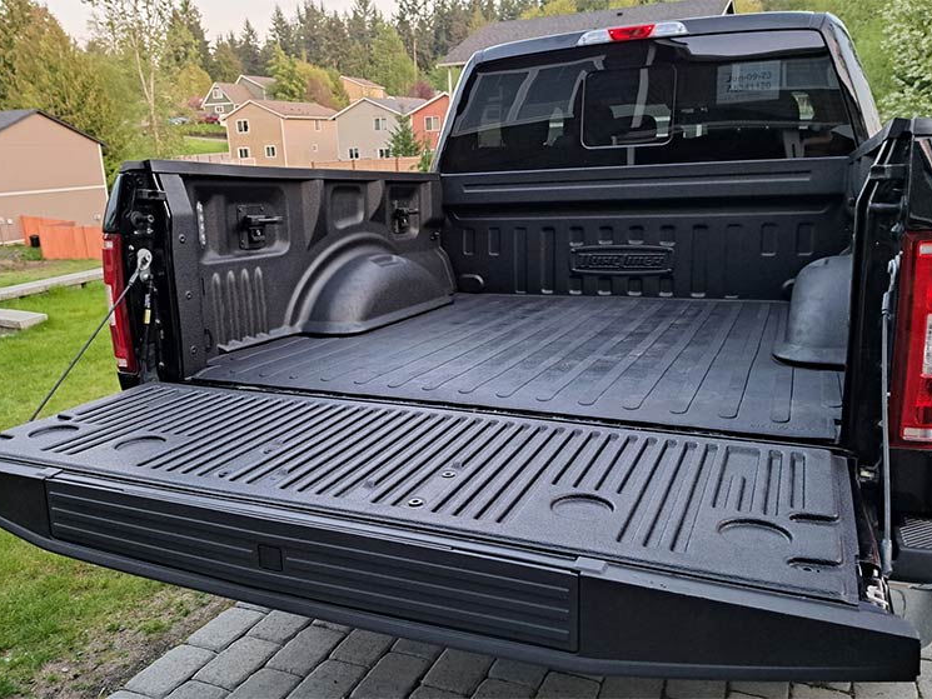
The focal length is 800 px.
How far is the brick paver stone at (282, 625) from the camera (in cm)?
310.2
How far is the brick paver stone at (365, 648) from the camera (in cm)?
293.2
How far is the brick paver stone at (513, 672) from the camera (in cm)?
276.6
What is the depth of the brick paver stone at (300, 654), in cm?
292.8
